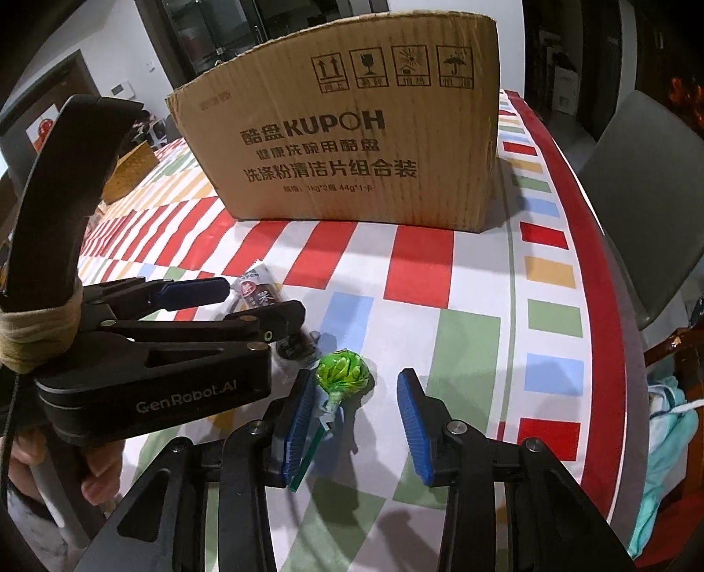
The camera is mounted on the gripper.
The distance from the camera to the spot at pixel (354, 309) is 17.1 cm.
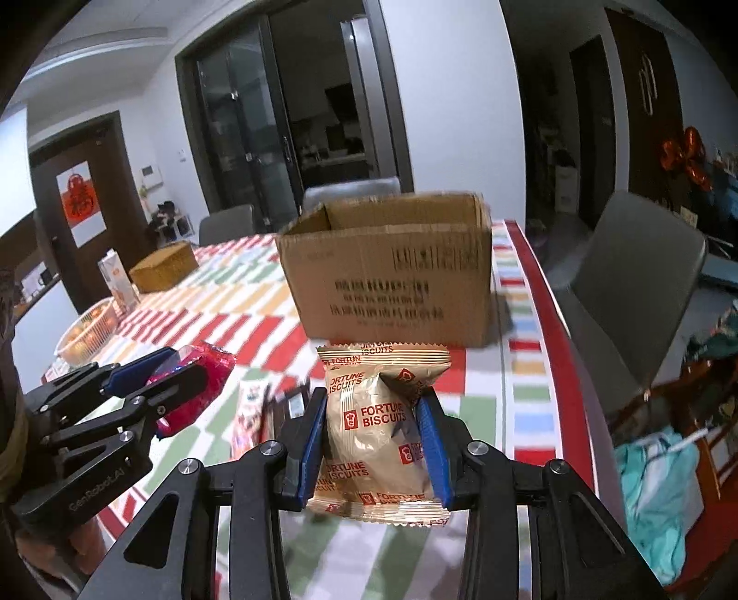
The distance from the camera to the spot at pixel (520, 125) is 100.6 cm.
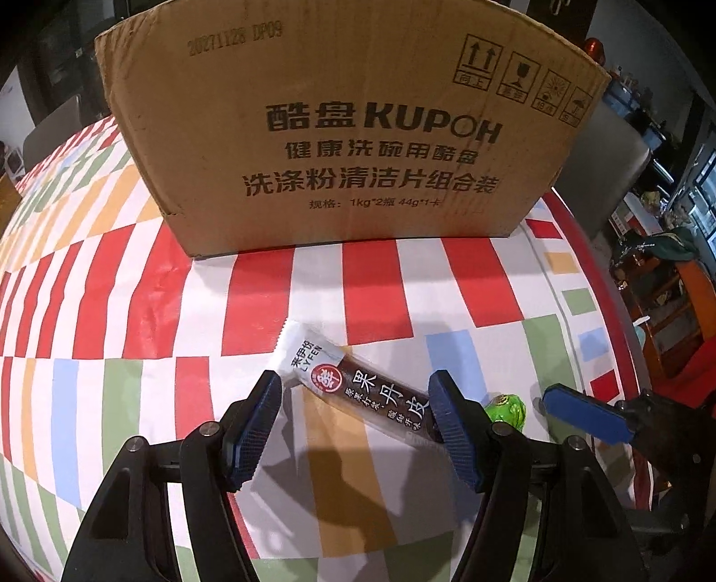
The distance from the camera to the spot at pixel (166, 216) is 11.8 cm.
